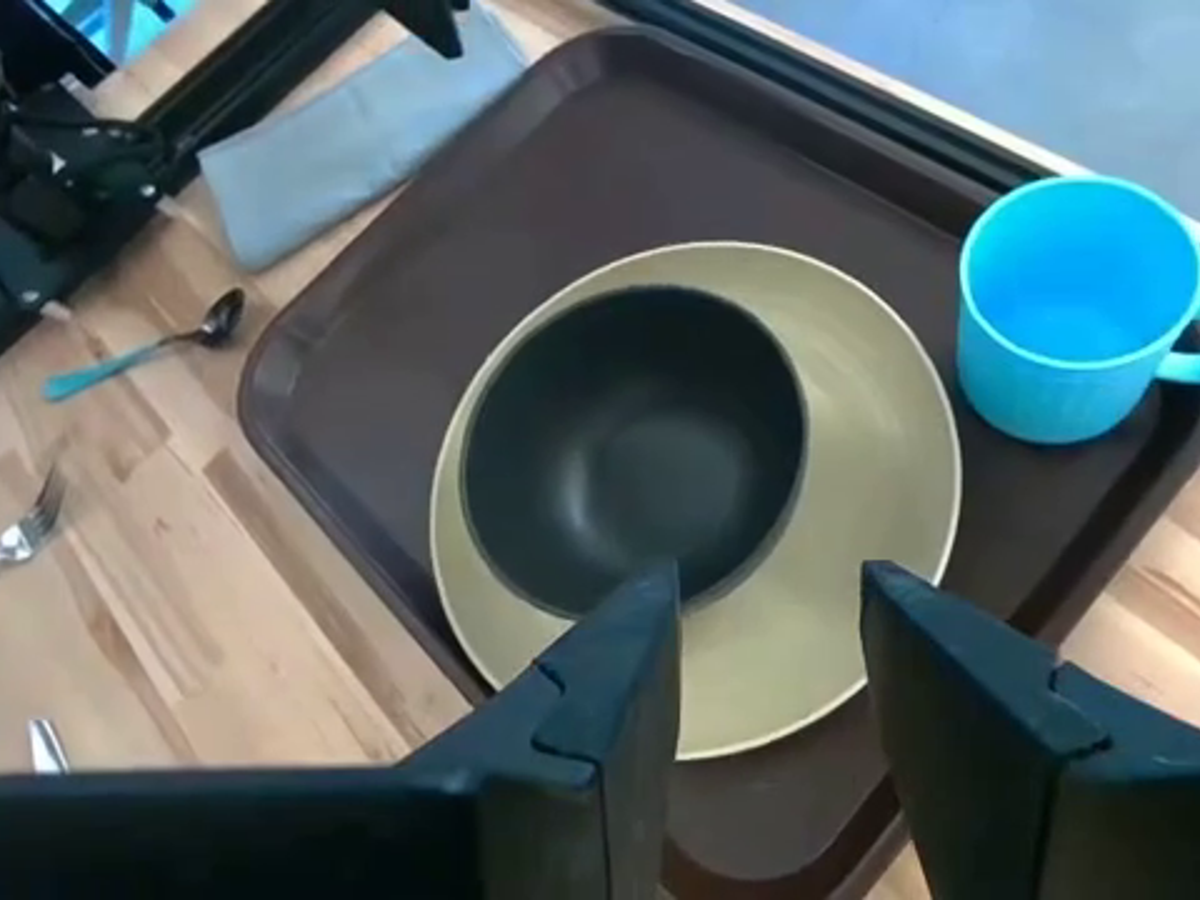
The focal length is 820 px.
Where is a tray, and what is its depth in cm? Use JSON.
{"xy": [643, 148], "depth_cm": 50.3}
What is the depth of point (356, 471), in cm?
46.1
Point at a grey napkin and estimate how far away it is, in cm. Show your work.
Pixel: (316, 163)
Opposite edges: (221, 216), (518, 55)
Size in pixels = sqrt((518 - 221)^2 + (216 - 55)^2) = 338 px
Actual size ≈ 23.7 cm
Depth = focal length * actual size / size in pixels = 820 * 23.7 / 338 = 57.5 cm
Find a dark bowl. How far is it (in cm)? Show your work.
Pixel: (636, 428)
Opposite edges: (466, 452), (803, 452)
Size in pixels = 803 - 466 = 337 px
Actual size ≈ 14.6 cm
Depth = focal length * actual size / size in pixels = 820 * 14.6 / 337 = 35.5 cm
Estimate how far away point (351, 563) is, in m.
0.420
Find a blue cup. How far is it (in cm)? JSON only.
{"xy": [1086, 288], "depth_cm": 36.2}
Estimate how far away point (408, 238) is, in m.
0.518
